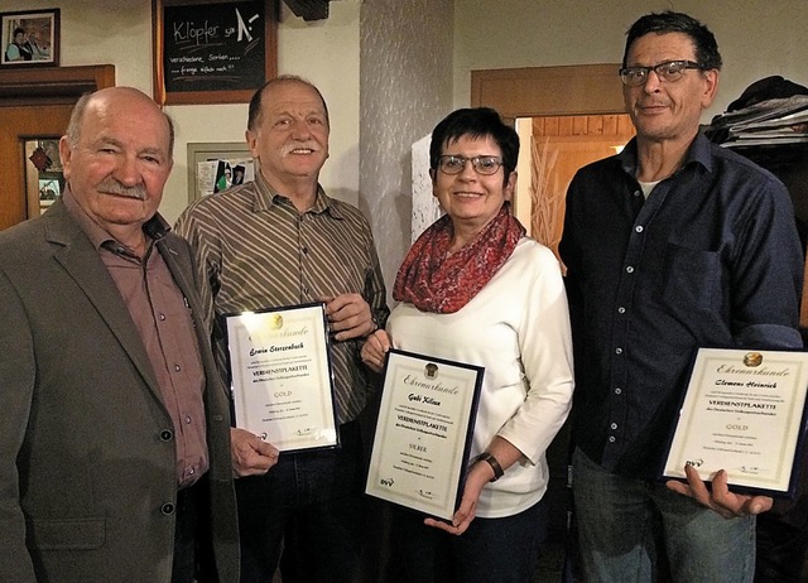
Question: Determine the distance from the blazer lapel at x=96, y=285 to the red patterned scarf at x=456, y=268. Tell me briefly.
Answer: Roughly 2.2 feet in a straight line.

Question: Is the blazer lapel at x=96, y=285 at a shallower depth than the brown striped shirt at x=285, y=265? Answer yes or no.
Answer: Yes

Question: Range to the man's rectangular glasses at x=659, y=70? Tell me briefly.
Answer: I'd say 6.3 feet.

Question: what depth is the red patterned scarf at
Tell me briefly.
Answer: It's roughly 6.6 feet from the lens.

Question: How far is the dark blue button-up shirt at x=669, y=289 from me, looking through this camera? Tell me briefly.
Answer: Its depth is about 6.3 feet.

